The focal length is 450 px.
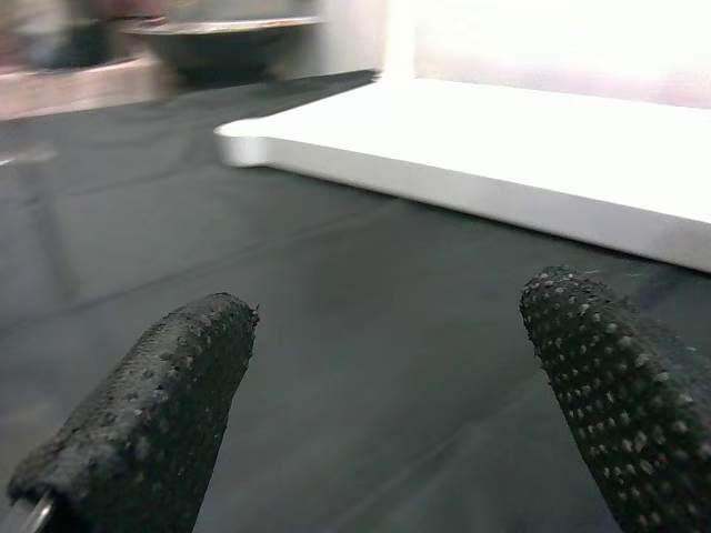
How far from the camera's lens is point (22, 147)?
1.630 feet

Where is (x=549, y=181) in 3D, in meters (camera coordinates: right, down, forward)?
(0.140, -0.064, 0.332)

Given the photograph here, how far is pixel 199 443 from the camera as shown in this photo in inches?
2.77

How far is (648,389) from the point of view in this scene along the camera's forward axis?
2.49 inches

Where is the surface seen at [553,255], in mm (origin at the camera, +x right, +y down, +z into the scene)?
(129, -8, 298)

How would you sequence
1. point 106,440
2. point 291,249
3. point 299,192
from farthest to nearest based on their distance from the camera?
point 299,192
point 291,249
point 106,440

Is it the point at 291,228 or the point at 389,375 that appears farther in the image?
the point at 291,228

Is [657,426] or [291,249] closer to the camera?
[657,426]

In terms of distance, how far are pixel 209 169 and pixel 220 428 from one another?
400 millimetres

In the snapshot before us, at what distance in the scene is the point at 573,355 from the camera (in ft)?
0.260

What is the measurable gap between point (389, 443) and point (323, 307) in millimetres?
94

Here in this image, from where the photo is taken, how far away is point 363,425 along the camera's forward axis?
0.599 feet

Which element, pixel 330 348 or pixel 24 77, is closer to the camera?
pixel 330 348

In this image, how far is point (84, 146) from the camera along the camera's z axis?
500 millimetres

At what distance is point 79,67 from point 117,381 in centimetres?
122.3

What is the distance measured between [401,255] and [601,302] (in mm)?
220

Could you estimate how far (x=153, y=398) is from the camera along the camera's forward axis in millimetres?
61

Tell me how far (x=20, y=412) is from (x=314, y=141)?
0.309m

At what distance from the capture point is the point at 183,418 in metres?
0.066

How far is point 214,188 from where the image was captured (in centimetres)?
39.7

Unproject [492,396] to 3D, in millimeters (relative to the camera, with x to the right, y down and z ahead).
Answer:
(57, 57, 195)

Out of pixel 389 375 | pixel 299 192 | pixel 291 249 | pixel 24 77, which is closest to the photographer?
pixel 389 375

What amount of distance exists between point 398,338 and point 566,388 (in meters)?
0.148
